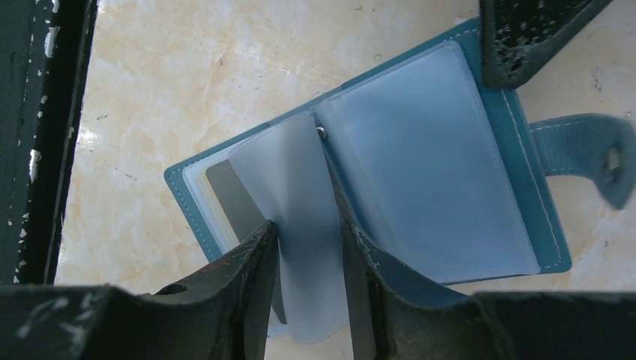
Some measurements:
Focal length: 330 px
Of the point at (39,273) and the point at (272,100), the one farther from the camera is the point at (39,273).
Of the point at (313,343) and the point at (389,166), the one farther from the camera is the point at (313,343).
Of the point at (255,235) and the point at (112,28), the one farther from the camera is the point at (112,28).
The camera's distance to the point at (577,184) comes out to 152 millimeters.
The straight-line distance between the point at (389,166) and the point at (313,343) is 105 millimeters.
